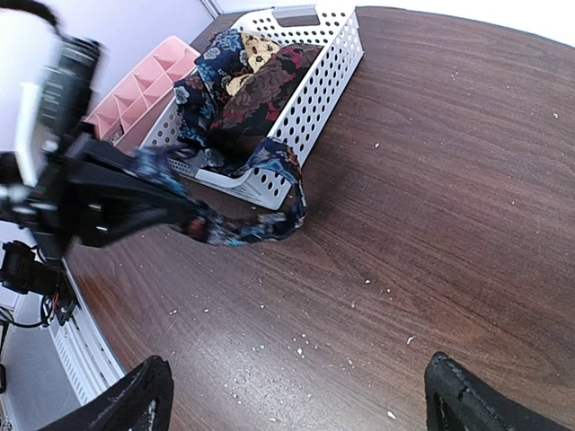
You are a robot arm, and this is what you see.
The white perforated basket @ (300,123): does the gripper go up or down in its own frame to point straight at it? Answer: up
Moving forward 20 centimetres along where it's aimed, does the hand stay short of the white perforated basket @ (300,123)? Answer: yep
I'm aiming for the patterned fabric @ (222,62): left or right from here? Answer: left
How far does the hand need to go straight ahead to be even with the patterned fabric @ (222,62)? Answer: approximately 0.379 metres
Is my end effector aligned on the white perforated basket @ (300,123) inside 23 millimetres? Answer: nope
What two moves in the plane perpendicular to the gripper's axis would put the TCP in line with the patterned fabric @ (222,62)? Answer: left: 0.102 metres, then up: 0.127 metres
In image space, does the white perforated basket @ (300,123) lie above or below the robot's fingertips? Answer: above
